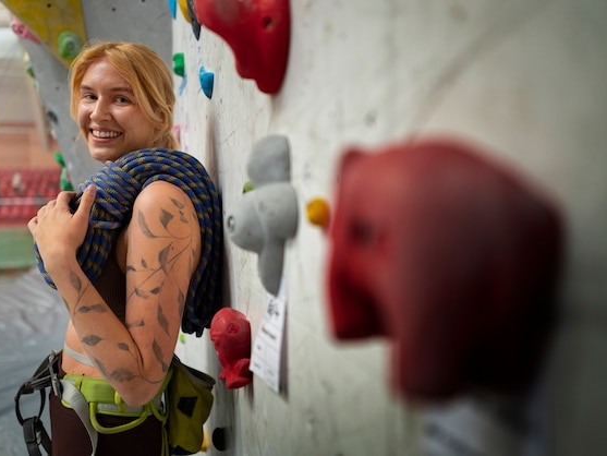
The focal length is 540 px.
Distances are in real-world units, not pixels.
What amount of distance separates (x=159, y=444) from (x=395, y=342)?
3.03ft

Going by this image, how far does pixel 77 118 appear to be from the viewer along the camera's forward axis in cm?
115

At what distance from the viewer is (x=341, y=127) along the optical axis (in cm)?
48

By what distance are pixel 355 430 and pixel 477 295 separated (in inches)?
11.3

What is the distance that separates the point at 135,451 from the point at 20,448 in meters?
1.33

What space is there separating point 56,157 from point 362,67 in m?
2.11

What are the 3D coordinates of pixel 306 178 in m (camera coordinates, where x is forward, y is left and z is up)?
(0.57, 0.00, 0.05)

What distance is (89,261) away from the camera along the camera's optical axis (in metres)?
0.88

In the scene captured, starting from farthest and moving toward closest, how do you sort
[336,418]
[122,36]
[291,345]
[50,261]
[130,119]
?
[122,36] → [130,119] → [50,261] → [291,345] → [336,418]

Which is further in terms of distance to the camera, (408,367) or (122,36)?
(122,36)

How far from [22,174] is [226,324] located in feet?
29.5

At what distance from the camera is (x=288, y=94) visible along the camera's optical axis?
63 cm

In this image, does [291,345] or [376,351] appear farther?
[291,345]

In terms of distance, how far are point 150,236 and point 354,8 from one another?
0.52 meters

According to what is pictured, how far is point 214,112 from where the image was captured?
112cm

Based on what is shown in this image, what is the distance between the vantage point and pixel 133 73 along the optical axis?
1.07m

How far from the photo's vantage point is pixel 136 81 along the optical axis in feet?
3.51

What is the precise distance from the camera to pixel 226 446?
3.78 feet

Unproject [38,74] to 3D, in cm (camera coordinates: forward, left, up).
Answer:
(215, 106, 62)

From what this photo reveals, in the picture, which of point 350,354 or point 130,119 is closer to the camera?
point 350,354

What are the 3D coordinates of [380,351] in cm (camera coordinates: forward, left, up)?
(43, -6, -10)

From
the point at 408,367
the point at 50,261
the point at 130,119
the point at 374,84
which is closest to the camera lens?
the point at 408,367

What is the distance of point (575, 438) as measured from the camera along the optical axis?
28 centimetres
